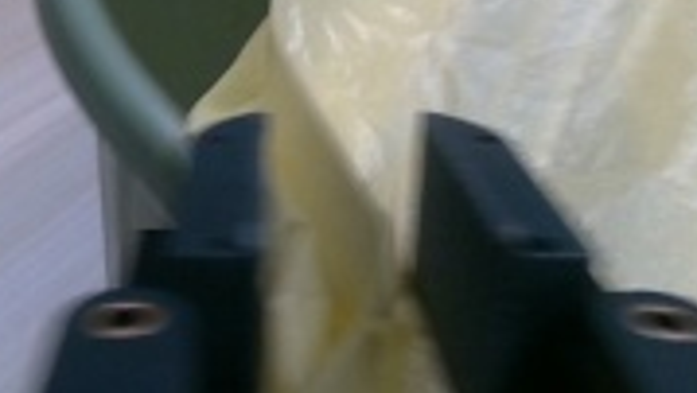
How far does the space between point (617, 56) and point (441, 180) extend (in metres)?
0.079

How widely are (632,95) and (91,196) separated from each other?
0.265 m

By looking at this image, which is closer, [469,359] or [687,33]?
[469,359]

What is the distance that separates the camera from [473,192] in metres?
0.087

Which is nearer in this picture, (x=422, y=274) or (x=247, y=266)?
(x=247, y=266)

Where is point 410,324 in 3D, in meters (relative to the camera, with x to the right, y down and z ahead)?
(0.007, 0.015, 0.105)

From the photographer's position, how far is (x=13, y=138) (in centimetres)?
37.1

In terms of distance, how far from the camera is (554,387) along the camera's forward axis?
0.263ft

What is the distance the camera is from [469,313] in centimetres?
8.6

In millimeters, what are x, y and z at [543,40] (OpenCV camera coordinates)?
(35, -29, 156)

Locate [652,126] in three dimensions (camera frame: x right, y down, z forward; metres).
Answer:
(0.051, -0.012, 0.148)

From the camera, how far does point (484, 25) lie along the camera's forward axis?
6.03 inches

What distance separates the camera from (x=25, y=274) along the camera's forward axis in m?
0.327

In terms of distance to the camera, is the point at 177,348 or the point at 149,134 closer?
the point at 177,348

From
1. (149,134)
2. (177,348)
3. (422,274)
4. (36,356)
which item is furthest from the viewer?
(36,356)

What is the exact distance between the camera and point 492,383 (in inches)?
3.18

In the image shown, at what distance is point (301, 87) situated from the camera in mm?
132

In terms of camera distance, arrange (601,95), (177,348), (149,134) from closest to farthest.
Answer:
(177,348) → (149,134) → (601,95)

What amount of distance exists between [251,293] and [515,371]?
0.025 meters

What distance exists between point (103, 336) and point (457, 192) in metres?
0.040

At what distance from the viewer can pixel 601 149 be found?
143 mm

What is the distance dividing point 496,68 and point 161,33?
4.53 inches

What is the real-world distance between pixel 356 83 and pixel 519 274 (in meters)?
0.065
